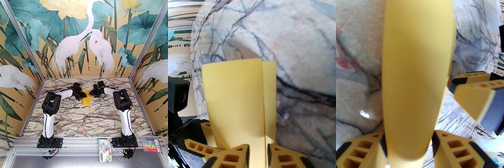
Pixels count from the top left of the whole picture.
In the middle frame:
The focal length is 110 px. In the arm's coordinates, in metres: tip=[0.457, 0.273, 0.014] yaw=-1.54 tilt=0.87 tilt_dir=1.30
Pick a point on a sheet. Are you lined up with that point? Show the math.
Sheet: at (233, 98)
Going straight down, the gripper lands at: (267, 136)
Error right in the image ≈ -0.030 m
Error up in the image ≈ 0.034 m
Image right, in the arm's axes = (cos(yaw), sin(yaw)) = (cos(-1.54), sin(-1.54)) = (0.031, -1.000)
Image up, in the arm's axes = (-sin(yaw), cos(yaw)) = (1.000, 0.031)
Move = error right * image right + error up * image up = -0.030 * (0.031, -1.000) + 0.034 * (1.000, 0.031) = (0.033, 0.031) m
Goal = tip + move = (0.457, 0.273) + (0.033, 0.031) = (0.490, 0.304) m
Length of the move = sqrt(0.033^2 + 0.031^2) = 0.045 m
Lined up (within 0.02 m)? 0.045 >= 0.02, so no
